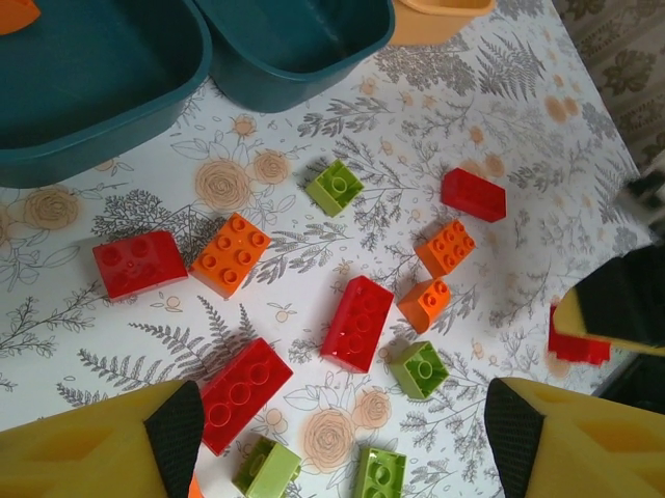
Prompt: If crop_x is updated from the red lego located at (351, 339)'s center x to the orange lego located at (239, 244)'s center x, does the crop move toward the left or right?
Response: Left.

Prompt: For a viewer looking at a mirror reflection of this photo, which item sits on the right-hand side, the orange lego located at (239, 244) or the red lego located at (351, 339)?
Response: The orange lego.

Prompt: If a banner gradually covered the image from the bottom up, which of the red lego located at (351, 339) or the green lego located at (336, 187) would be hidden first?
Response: The red lego.

